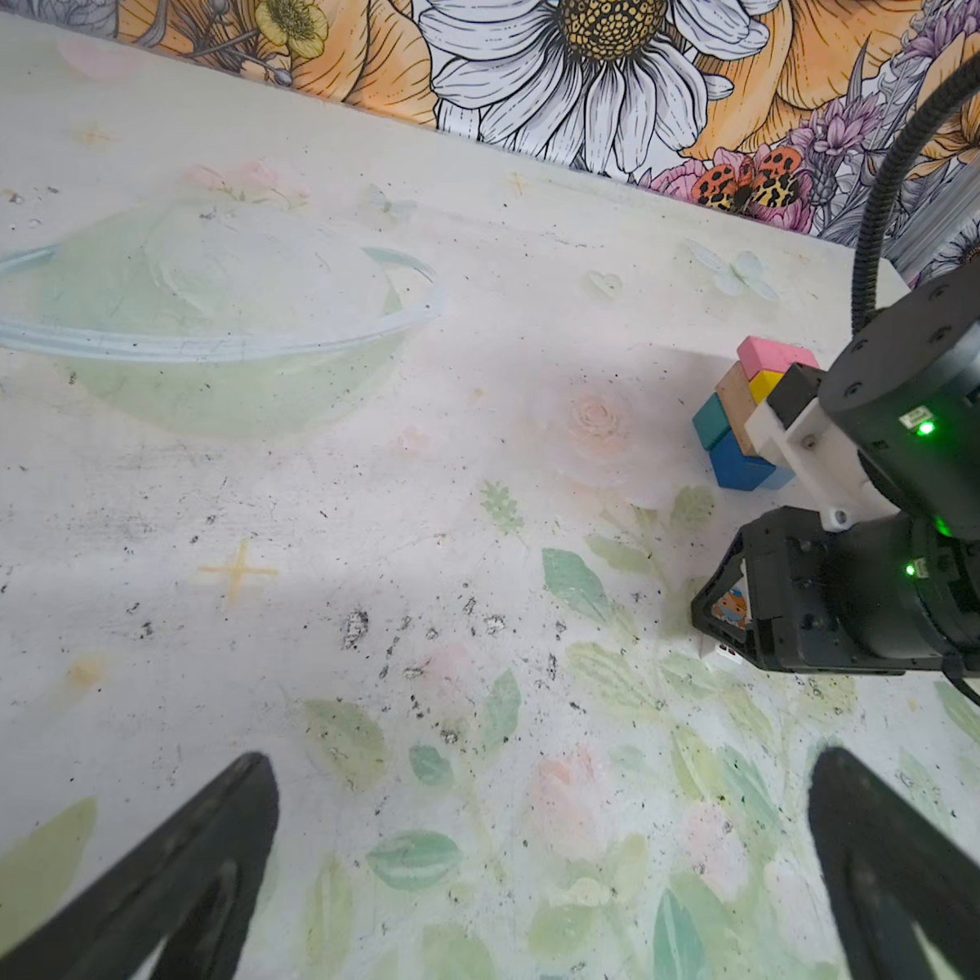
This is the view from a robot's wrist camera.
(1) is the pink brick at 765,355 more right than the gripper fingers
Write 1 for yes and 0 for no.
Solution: 1
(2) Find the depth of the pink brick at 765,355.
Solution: The depth is 0.385 metres.
